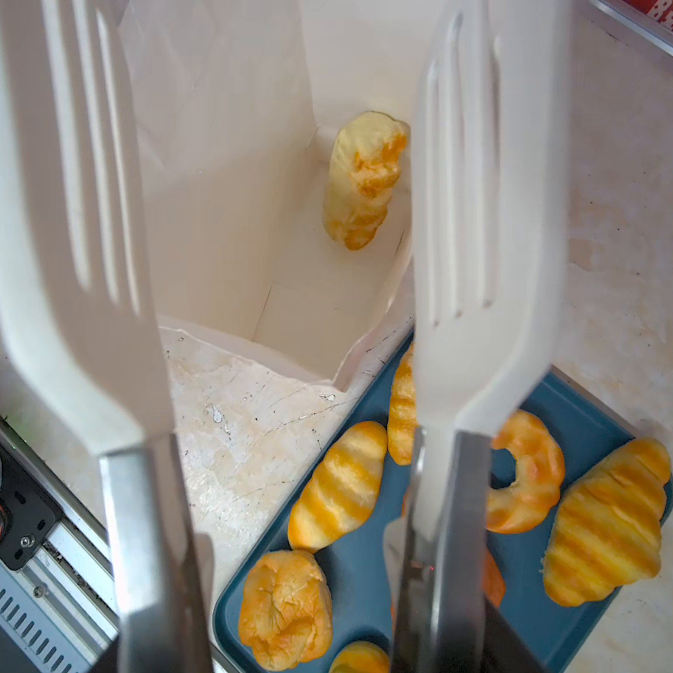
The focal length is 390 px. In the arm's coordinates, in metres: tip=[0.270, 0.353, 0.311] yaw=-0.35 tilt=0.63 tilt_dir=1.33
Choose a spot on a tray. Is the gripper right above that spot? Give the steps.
Tray: at (553, 628)
Spot straight below the gripper: (326, 445)
Offset right in the image ≈ 0.201 m
Offset up in the image ≈ -0.149 m
Image right, in the arm's axes = (cos(yaw), sin(yaw)) = (cos(-0.35), sin(-0.35)) = (0.939, -0.343)
Image up, in the arm's axes = (-sin(yaw), cos(yaw)) = (0.343, 0.939)
Move = offset right × image right + offset up × image up = 0.201 × (0.939, -0.343) + (-0.149) × (0.343, 0.939) = (0.138, -0.209) m
Target = tip + move = (0.270, 0.353) + (0.138, -0.209) = (0.408, 0.144) m
Length of the move = √(0.138² + (-0.209)²) = 0.250 m
Lined up (within 0.02 m)? 0.250 ≥ 0.02, so no
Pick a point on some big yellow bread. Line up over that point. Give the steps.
Big yellow bread: at (604, 545)
Spot straight below the gripper: (326, 445)
Offset right in the image ≈ 0.221 m
Offset up in the image ≈ -0.068 m
Image right, in the arm's axes = (cos(yaw), sin(yaw)) = (cos(-0.35), sin(-0.35)) = (0.939, -0.343)
Image up, in the arm's axes = (-sin(yaw), cos(yaw)) = (0.343, 0.939)
Move = offset right × image right + offset up × image up = 0.221 × (0.939, -0.343) + (-0.068) × (0.343, 0.939) = (0.184, -0.140) m
Target = tip + move = (0.270, 0.353) + (0.184, -0.140) = (0.454, 0.213) m
Length of the move = √(0.184² + (-0.140)²) = 0.231 m
Lined up already (within 0.02 m)? 0.231 ≥ 0.02, so no
